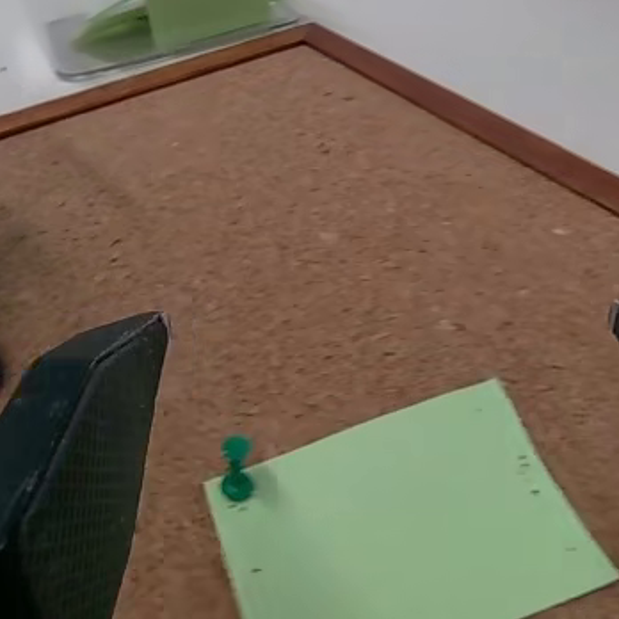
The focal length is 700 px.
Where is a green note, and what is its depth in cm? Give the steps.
Location: (411, 532)
Edge pixels: (238, 595), (552, 481)
Size in the image = sqrt((552 - 238)^2 + (595 - 481)^2) = 334 px
Physical size: about 7.2 cm
Distance = focal length * physical size / size in the image = 700 * 7.2 / 334 = 15.1 cm
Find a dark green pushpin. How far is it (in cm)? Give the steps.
Location: (237, 486)
Edge pixels: (237, 436), (237, 502)
Size in the image = 502 - 436 = 66 px
Physical size: about 1.5 cm
Distance = focal length * physical size / size in the image = 700 * 1.5 / 66 = 15.9 cm
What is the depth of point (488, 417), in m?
0.170
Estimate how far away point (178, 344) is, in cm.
19.5
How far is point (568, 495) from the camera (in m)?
0.153
